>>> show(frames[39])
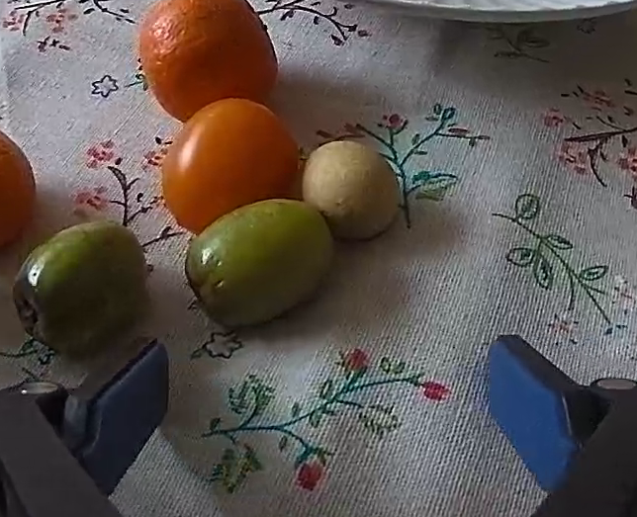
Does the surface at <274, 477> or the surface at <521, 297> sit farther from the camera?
surface at <521, 297>
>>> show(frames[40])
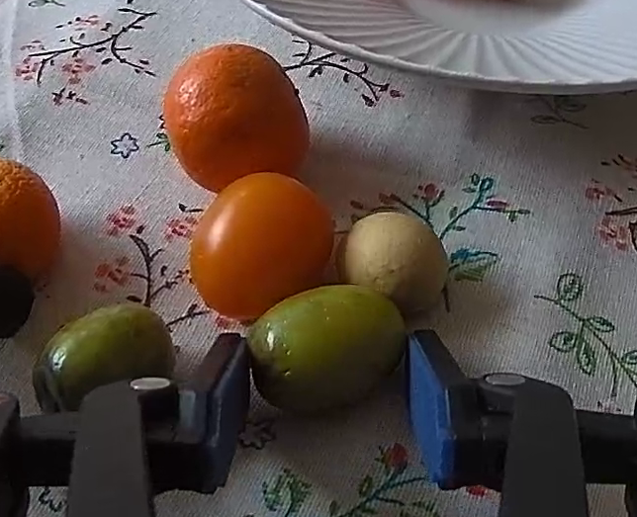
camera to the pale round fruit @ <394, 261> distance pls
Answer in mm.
168
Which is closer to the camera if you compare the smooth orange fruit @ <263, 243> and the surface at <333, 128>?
smooth orange fruit @ <263, 243>
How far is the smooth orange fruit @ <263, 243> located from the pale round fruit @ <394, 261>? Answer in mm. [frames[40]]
30
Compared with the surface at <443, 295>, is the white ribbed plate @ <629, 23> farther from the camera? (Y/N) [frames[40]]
Y
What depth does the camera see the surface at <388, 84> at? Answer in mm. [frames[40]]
233
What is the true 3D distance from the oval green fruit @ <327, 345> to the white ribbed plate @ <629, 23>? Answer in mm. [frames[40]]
165
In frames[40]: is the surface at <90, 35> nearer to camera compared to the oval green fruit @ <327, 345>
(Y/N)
N
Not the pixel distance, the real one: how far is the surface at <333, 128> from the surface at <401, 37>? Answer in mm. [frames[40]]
35
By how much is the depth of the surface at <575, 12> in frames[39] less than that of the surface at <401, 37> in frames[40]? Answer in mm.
40
